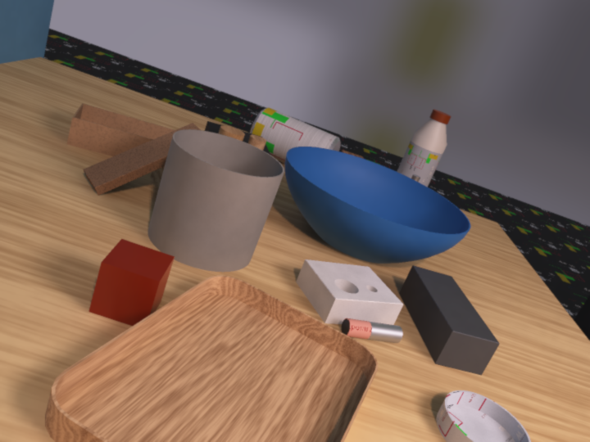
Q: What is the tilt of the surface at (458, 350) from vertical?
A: 0 degrees
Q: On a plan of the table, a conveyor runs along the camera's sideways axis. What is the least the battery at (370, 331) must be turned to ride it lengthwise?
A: 16 degrees
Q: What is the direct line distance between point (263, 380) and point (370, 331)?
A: 12 centimetres
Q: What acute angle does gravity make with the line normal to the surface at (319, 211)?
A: 59 degrees
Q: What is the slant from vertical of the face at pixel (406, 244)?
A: 27 degrees
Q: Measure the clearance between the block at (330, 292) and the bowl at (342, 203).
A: 3 centimetres
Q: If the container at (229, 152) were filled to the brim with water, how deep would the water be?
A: 9 centimetres
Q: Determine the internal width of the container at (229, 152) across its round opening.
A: 9 centimetres
